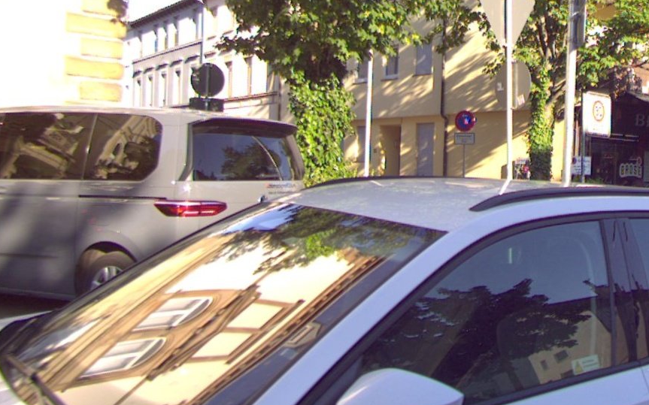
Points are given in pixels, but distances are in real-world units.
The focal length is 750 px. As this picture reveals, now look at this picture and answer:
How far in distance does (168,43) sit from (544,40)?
110 ft

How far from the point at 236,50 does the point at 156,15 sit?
39.0 m

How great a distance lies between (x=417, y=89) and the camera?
81.6ft

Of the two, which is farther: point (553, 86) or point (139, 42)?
point (139, 42)

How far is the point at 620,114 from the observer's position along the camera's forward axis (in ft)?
63.6

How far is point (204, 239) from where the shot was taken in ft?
7.86

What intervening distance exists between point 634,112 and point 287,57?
1262 centimetres

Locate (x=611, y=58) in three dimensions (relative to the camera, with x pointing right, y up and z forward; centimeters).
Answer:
(608, 296, 1508)

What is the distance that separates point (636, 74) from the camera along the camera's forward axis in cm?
1811

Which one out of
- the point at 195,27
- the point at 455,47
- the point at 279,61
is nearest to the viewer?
the point at 279,61

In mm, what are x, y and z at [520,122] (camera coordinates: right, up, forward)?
(5609, 2238, 20883)

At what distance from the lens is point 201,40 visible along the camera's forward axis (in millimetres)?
42418

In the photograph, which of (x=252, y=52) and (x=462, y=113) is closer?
(x=252, y=52)

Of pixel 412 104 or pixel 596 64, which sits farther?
pixel 412 104

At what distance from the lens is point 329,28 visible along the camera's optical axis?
33.7 feet

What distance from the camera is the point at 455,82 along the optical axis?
23.1 metres

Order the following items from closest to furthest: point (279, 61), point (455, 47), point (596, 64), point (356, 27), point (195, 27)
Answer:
1. point (356, 27)
2. point (279, 61)
3. point (596, 64)
4. point (455, 47)
5. point (195, 27)

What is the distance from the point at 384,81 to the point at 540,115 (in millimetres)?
10739

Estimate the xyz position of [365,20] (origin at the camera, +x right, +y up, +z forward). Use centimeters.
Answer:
(58, 242, 1035)

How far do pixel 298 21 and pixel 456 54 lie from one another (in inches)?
525

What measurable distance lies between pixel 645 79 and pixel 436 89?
739 centimetres

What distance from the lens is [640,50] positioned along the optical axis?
16430 mm

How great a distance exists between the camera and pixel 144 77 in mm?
50809
